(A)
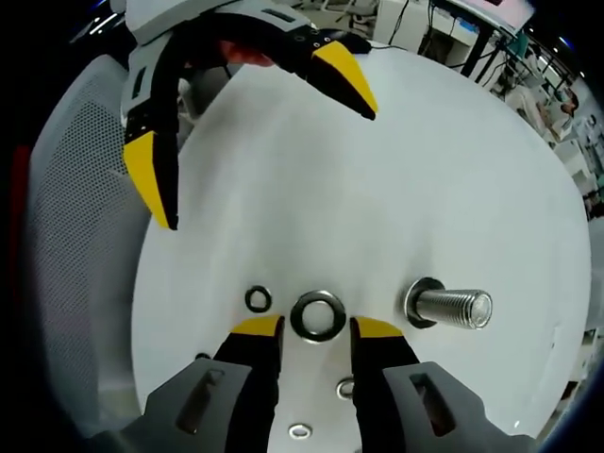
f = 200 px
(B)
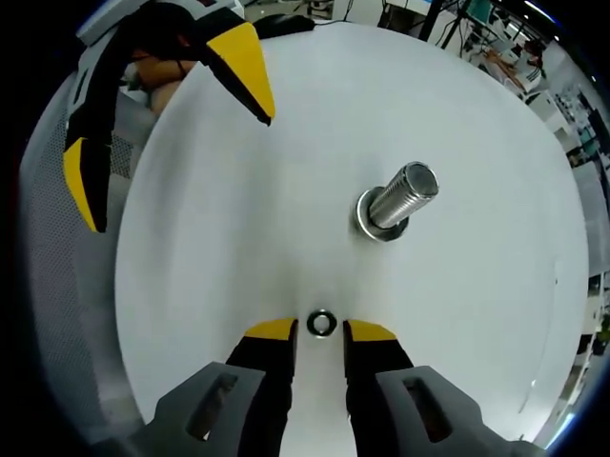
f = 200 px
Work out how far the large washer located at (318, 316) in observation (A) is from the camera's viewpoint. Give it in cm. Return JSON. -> {"estimate_cm": 12.3}
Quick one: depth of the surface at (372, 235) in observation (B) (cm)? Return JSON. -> {"estimate_cm": 12.1}
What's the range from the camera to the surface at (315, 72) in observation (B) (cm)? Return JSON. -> {"estimate_cm": 17.3}
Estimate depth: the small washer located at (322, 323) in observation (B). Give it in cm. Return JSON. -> {"estimate_cm": 12.4}
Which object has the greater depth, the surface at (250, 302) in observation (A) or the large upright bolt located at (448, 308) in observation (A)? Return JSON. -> {"estimate": "surface at (250, 302) in observation (A)"}
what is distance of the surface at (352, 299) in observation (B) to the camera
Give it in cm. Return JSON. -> {"estimate_cm": 12.8}
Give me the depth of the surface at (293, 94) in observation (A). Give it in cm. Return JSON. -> {"estimate_cm": 17.6}
